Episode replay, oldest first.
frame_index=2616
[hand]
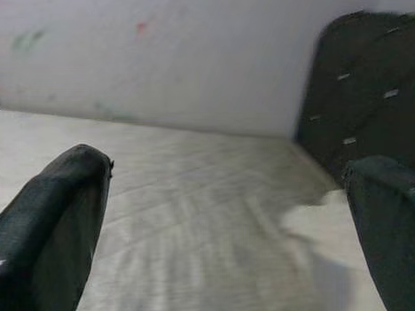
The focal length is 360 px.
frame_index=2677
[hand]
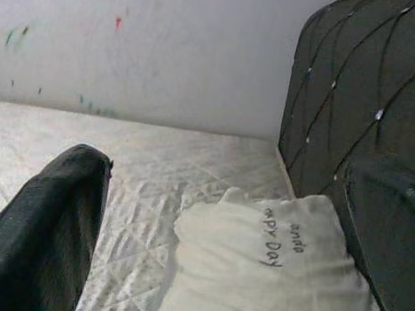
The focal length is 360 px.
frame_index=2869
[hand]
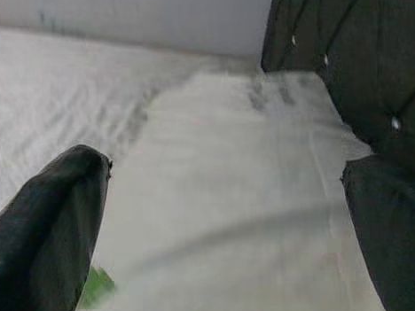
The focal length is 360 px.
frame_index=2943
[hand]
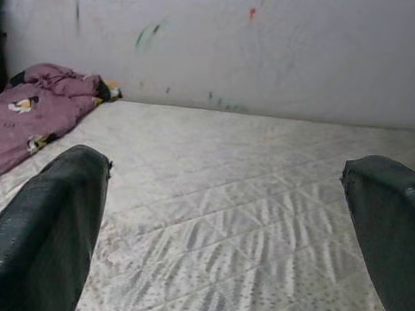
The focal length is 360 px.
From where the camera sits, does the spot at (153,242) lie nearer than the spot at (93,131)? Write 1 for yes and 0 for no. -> 1
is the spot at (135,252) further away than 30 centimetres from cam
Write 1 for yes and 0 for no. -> 1
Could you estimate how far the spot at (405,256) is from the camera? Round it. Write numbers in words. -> eight centimetres
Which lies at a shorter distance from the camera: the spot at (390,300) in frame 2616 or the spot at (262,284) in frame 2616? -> the spot at (390,300) in frame 2616
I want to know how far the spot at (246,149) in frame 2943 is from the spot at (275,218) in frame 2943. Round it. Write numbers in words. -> thirty-seven centimetres
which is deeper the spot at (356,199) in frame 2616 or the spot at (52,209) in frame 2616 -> the spot at (356,199) in frame 2616
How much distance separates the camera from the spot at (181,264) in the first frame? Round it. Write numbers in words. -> seventy-five centimetres
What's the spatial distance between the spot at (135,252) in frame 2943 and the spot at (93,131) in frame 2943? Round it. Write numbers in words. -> sixty-six centimetres
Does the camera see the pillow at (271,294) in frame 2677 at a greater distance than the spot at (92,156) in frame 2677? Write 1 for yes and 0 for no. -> 1
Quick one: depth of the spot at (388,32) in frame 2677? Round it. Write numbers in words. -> sixty-six centimetres
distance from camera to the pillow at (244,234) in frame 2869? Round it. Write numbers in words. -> twenty-five centimetres
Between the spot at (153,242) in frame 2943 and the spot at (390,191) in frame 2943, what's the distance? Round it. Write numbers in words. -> seventy centimetres
